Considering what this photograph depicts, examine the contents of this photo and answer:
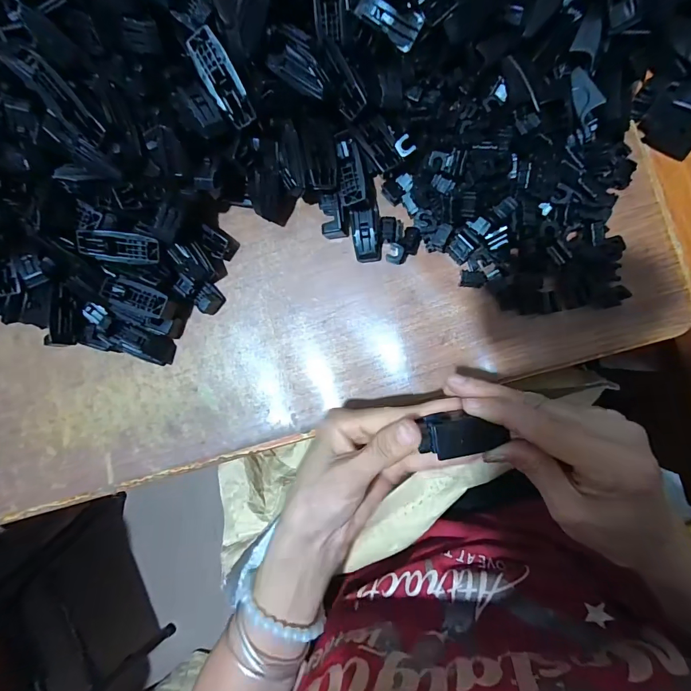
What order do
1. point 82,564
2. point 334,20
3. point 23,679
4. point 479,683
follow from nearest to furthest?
point 479,683 < point 334,20 < point 23,679 < point 82,564

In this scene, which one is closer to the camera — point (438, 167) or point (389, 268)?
point (438, 167)

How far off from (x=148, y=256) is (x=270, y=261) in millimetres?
86

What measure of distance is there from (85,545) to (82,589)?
80mm

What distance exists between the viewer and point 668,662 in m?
0.203

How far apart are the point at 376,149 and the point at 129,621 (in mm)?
1066

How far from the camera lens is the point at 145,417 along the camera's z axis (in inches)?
12.10

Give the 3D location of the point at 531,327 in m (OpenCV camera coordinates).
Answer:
(0.138, -0.013, 0.281)

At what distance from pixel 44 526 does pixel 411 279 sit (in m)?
0.856

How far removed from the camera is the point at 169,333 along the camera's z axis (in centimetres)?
29.0

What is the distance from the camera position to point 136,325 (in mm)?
287

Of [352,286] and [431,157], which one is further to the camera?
[352,286]

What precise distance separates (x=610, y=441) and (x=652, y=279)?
153 millimetres

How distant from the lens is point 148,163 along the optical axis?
10.31 inches

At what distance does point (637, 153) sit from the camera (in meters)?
0.267

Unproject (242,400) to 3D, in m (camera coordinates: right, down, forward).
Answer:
(-0.082, 0.044, 0.300)

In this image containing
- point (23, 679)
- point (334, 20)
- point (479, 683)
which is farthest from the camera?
point (23, 679)

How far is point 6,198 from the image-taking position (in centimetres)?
26.3

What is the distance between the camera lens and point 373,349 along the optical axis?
0.950 ft

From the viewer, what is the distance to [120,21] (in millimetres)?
219

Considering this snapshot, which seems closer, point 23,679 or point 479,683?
point 479,683

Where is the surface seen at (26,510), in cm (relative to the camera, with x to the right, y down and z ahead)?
(-26.8, 13.8, 31.8)

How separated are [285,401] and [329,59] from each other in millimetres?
238
